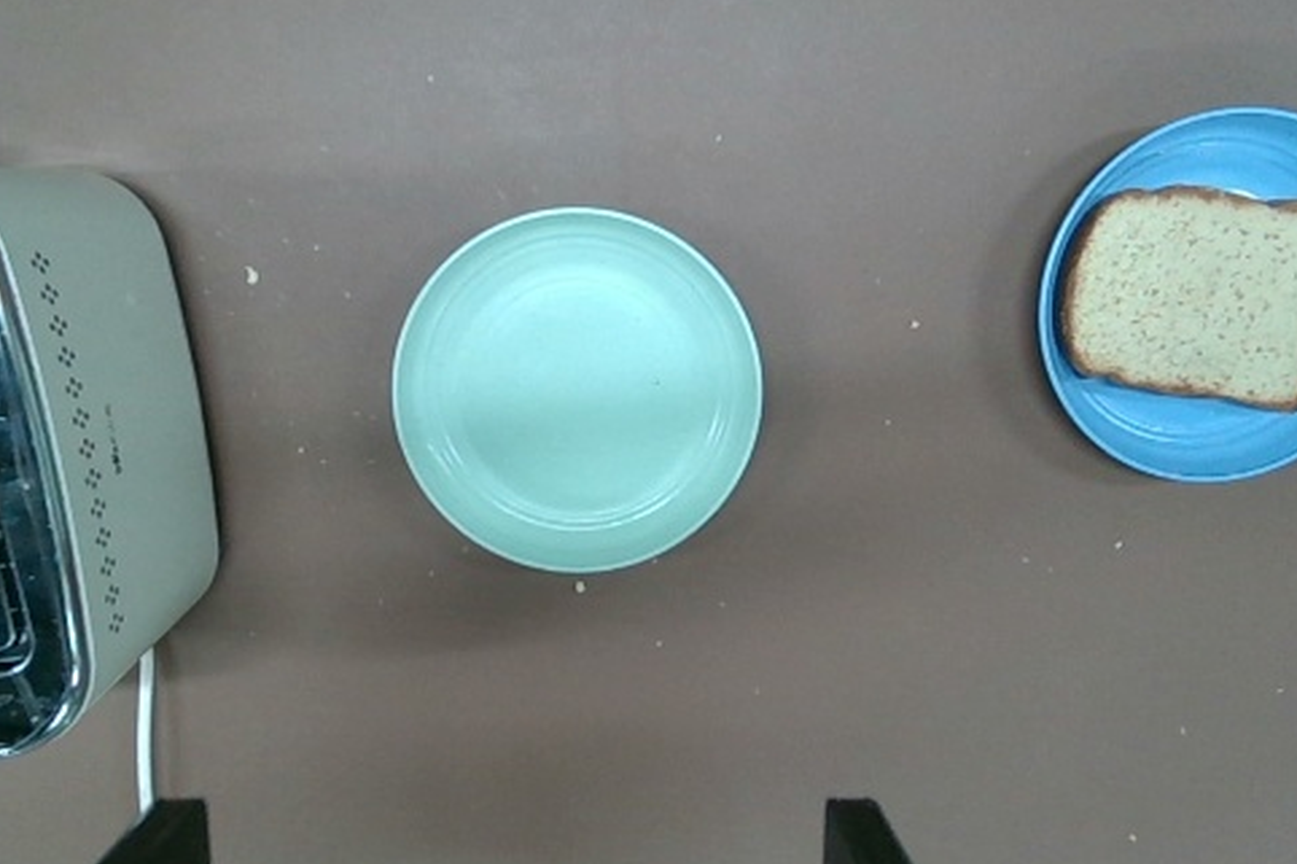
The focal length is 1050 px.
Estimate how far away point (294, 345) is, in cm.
58.3
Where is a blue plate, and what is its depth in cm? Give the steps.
Position in the image: (1257, 152)
Edge pixels: (1227, 109), (1227, 480)
Apparent size = 480 - 109 = 371 px
True size: about 19.9 cm
Distance = focal length * true size / apparent size = 1050 * 19.9 / 371 = 56.3 cm
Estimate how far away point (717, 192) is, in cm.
56.5
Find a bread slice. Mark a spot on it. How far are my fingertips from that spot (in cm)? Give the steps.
Where the fingertips would meet: at (521, 820), depth: about 16.4 cm
Bread slice: at (1198, 286), depth: about 55.0 cm
Ahead = object depth - fingertip depth = 55.0 - 16.4 = 38.6 cm
Right of the fingertips: about 33.5 cm
Down from the fingertips: about -13.6 cm
Total distance = sqrt(ahead^2 + right^2 + down^2) = sqrt(38.6^2 + 33.5^2 + (-13.6)^2) = 52.9 cm
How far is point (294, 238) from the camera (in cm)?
57.1
